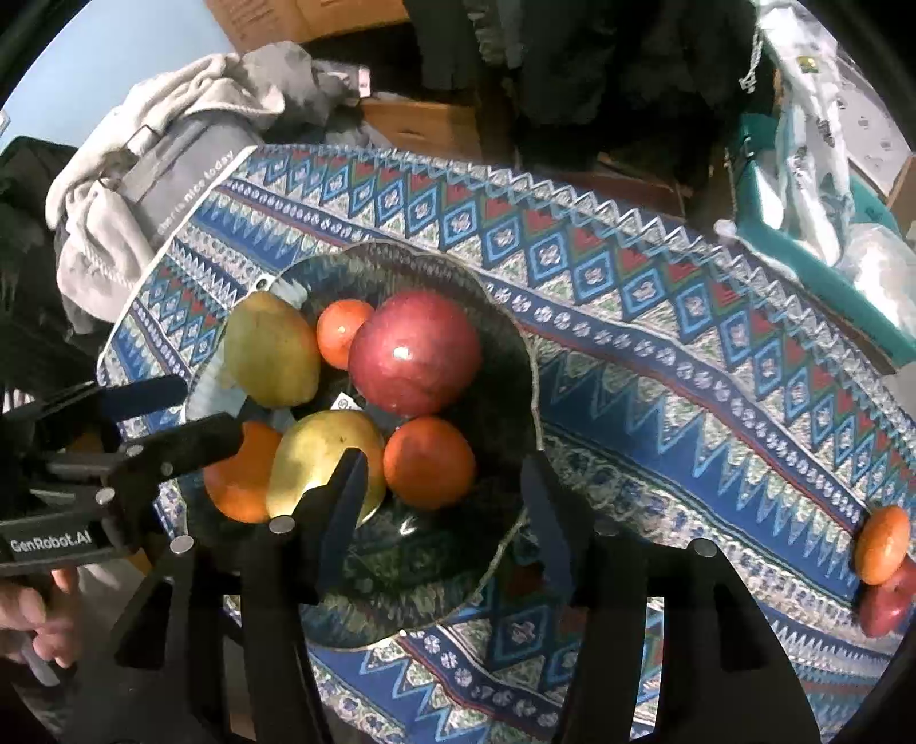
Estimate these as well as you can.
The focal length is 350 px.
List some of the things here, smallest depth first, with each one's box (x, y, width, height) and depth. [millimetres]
1. red apple: [349, 290, 132, 127], 162 mm
2. dark glass plate: [181, 242, 360, 407], 182 mm
3. cardboard box: [362, 99, 120, 63], 630 mm

